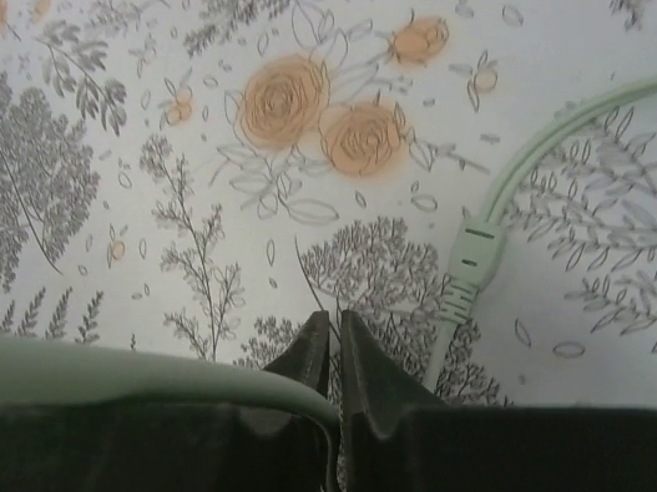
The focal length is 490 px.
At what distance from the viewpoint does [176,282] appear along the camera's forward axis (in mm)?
191

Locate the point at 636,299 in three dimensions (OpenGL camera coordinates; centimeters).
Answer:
(7.9, -1.4, -12.3)

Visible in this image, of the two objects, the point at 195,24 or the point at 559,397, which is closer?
the point at 559,397

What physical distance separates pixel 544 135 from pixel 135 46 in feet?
0.64

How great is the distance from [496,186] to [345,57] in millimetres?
77

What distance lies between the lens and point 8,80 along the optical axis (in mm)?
282

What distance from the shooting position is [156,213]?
0.20 m

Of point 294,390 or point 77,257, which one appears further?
point 77,257

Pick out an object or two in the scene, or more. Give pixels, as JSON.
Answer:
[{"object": "cable", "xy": [127, 374]}]

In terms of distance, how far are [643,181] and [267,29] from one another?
0.15m

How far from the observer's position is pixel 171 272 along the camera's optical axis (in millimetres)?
193

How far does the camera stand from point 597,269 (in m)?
0.13

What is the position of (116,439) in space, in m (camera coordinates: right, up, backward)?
(-0.014, -0.013, -0.033)

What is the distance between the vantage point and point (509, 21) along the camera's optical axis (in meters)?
0.16

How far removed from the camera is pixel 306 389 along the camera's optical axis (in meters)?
0.09

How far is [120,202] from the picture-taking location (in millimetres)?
216

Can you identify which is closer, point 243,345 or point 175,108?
point 243,345

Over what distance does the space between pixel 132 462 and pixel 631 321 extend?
128 millimetres
